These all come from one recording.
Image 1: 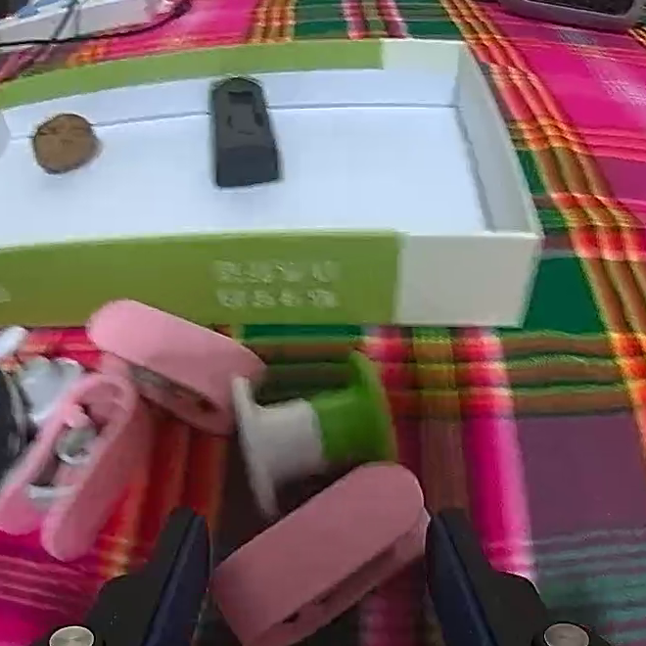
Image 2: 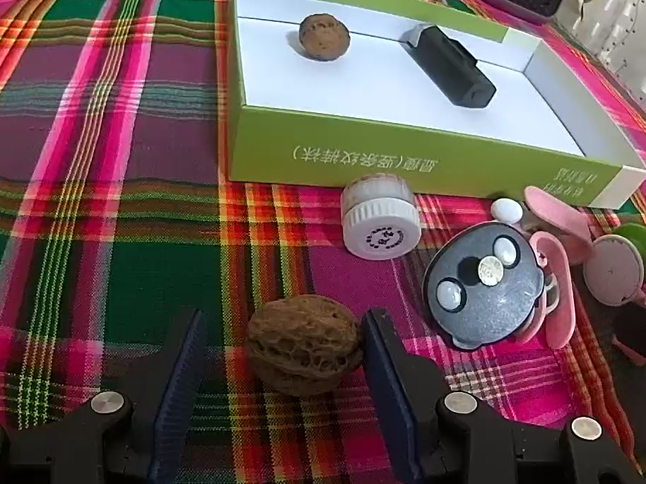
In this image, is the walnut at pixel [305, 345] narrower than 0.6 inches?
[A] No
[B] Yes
A
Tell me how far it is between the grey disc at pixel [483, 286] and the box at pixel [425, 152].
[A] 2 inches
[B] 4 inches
A
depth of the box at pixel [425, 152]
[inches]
6 inches
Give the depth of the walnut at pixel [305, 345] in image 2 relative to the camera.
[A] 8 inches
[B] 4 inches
B
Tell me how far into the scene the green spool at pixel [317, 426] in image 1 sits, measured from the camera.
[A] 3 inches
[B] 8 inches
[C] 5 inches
C
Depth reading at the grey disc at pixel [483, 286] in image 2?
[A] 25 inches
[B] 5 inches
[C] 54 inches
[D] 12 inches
B
